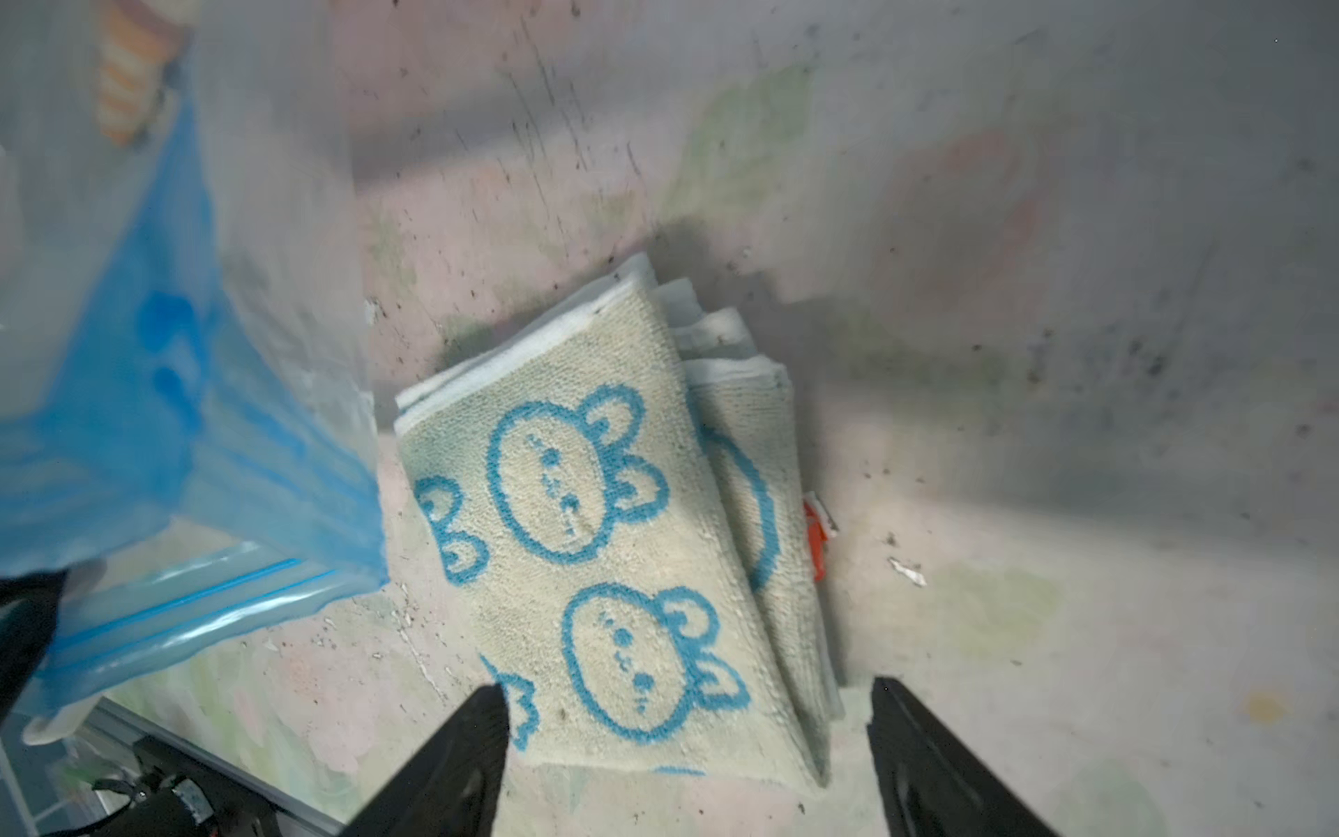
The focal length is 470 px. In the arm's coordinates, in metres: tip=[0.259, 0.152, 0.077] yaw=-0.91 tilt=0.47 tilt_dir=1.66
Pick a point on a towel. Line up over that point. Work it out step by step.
Towel: at (551, 448)
Going straight down, the gripper lands at: (736, 598)
Gap right in the image ~ -0.064 m
Gap up in the image ~ 0.033 m
Image right, in the arm's axes = (cos(yaw), sin(yaw)) = (cos(-0.91), sin(-0.91)) = (0.614, -0.790)
Image up, in the arm's axes = (-sin(yaw), cos(yaw)) = (0.790, 0.614)
Move = gap right * image right + gap up * image up = -0.064 * (0.614, -0.790) + 0.033 * (0.790, 0.614) = (-0.013, 0.071) m
Goal = tip + move = (0.259, 0.152) + (-0.013, 0.071) = (0.246, 0.223) m
Distance to move = sqrt((-0.013)**2 + 0.071**2) = 0.072 m
Lined up before the move (within 0.02 m)? 0.072 >= 0.02, so no
